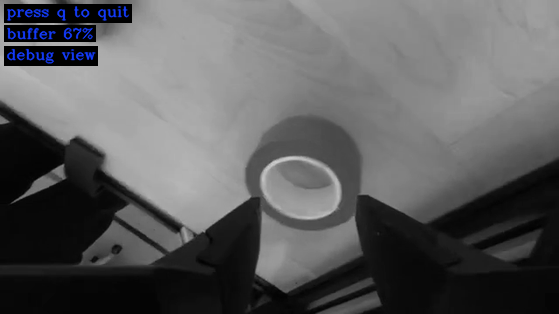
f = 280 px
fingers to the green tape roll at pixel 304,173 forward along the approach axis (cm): 6.4
